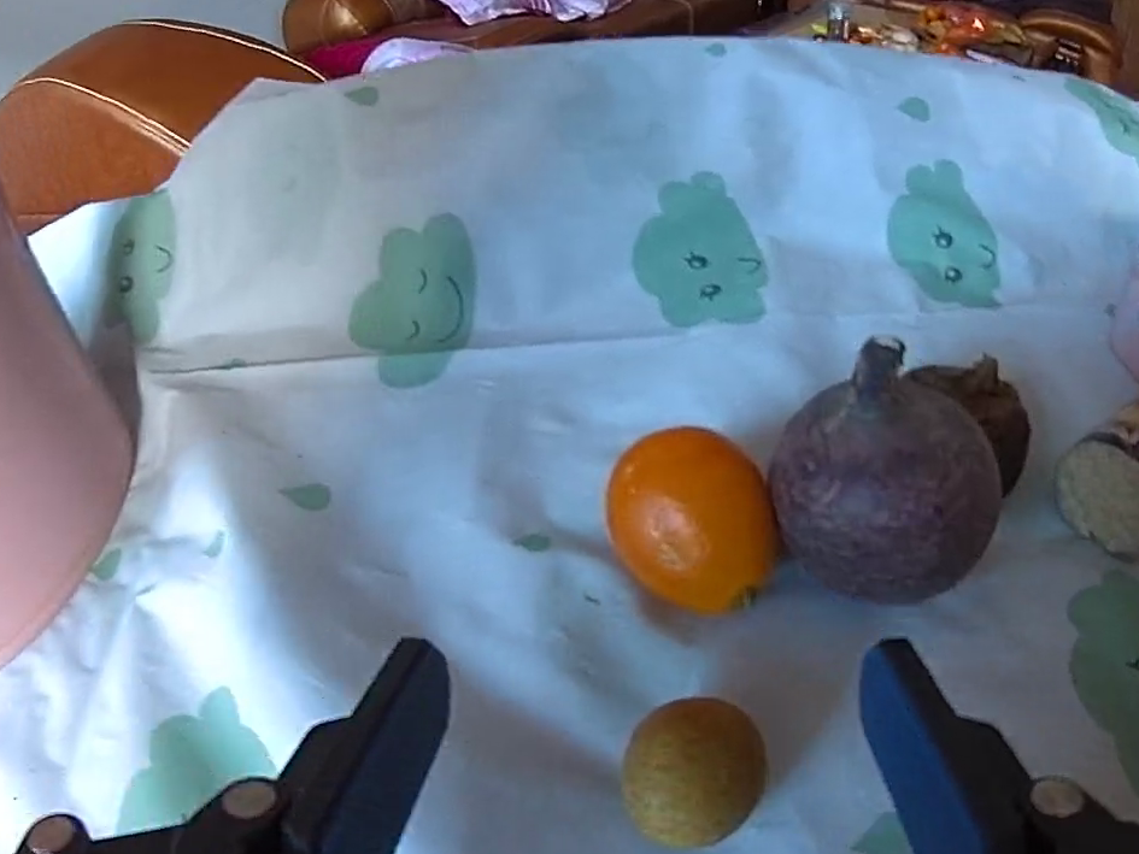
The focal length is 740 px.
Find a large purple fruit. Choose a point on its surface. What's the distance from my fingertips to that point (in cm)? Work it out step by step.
Where the fingertips would meet: pixel (649, 654), depth ≈ 13.1 cm
Large purple fruit: pixel (882, 478), depth ≈ 13.4 cm
Forward = object depth − fingertip depth = 13.4 − 13.1 = 0.3 cm
Right of the fingertips ≈ 4.4 cm
Down from the fingertips ≈ -3.2 cm
Distance = √(forward² + right² + down²) = √(0.3² + 4.4² + (-3.2)²) = 5.4 cm
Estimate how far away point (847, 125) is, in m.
0.251
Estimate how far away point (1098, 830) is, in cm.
6.3
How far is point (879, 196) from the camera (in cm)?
25.1
